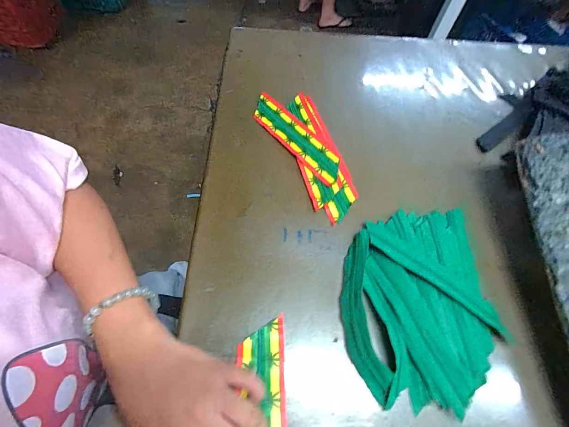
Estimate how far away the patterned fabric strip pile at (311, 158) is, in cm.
40.7
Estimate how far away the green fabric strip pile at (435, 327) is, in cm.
31.0
